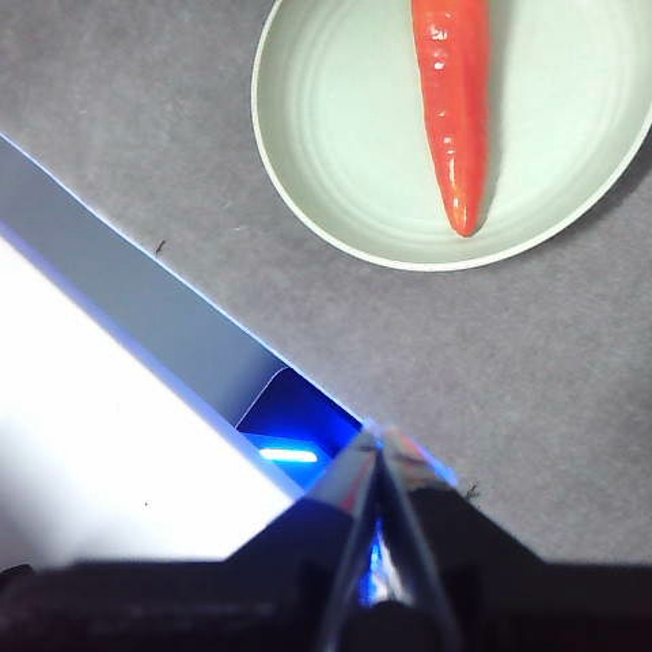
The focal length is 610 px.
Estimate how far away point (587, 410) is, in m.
0.277
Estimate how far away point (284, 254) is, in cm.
32.8
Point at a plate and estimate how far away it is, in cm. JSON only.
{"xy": [344, 121], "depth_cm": 32.6}
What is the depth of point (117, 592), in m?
0.054
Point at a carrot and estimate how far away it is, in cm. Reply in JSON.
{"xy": [458, 110], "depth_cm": 28.9}
